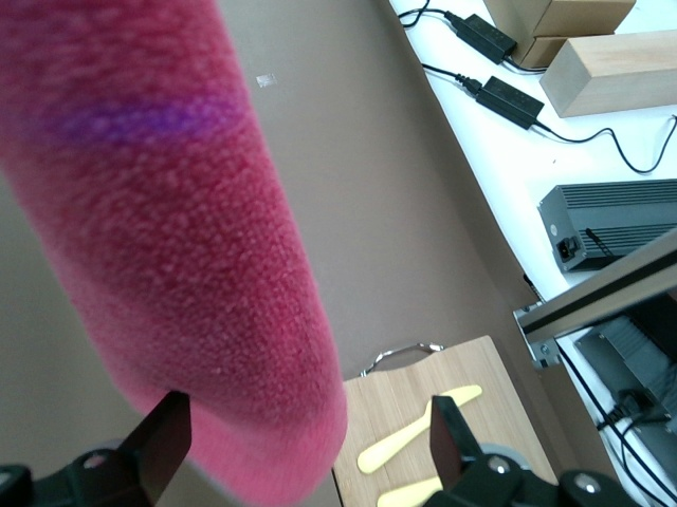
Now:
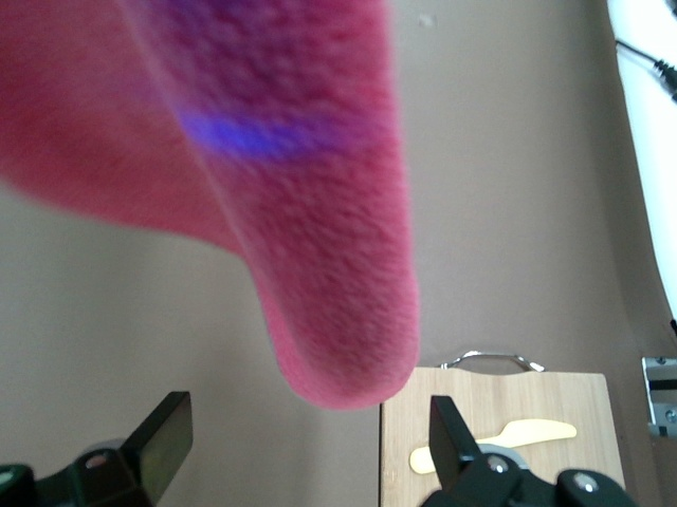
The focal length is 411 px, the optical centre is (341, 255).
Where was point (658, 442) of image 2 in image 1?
[542, 373]
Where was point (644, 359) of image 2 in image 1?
[514, 312]
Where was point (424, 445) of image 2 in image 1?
[367, 446]
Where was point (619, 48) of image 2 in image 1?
[426, 69]
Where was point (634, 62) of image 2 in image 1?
[440, 79]
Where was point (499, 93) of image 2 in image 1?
[343, 128]
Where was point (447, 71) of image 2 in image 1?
[295, 120]
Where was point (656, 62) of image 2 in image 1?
[456, 76]
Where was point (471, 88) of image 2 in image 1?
[319, 129]
